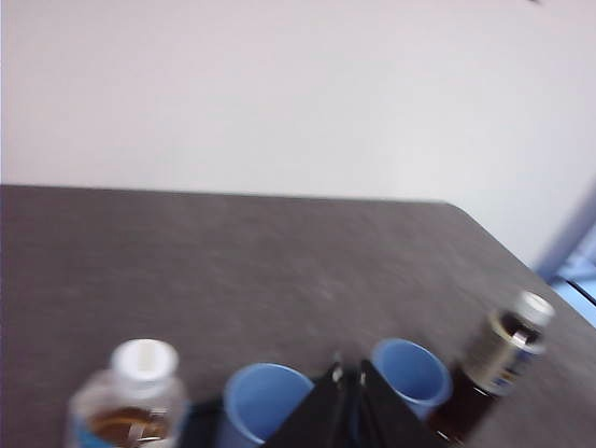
In a frame centered on the blue cup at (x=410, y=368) with image x pointing right, is the x coordinate of the bottle at (x=508, y=344) negative or positive?

positive

Moving the blue cup the least distance sideways to touch a side border, which border, left or right, would it touch?

right

Which way, right or left in the image, would the bottle at (x=508, y=344) be shoved if the white cap at (x=144, y=363) were pushed straight into it?

right

Would the blue cup lead if the white cap at (x=144, y=363) and the blue cup got reeled in toward the camera together?

no

If the camera image were accidentally flipped horizontally twice, which side of the gripper would the white cap at (x=144, y=363) be on, right or left?

left

